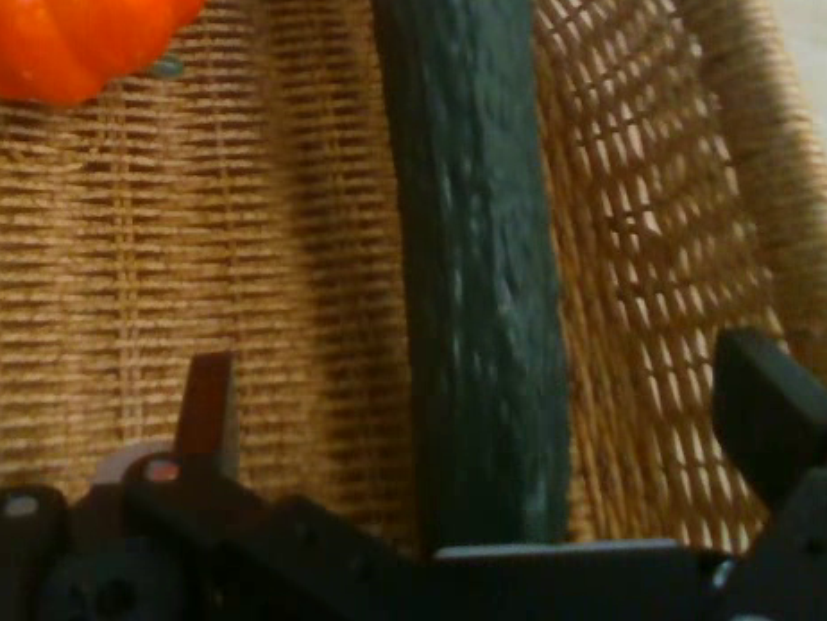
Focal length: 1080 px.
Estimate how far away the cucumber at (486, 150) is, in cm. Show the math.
True span ≈ 3.2 cm
Opposite edges: (393, 159), (540, 146)
Span in the image = √((540 − 393)² + (159 − 146)²) = 148 px
Distance = focal length × true span / span in the image = 1080 × 3.2 / 148 = 23.4 cm
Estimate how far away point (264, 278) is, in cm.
29.1
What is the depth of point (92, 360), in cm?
27.8
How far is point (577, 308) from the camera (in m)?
0.292
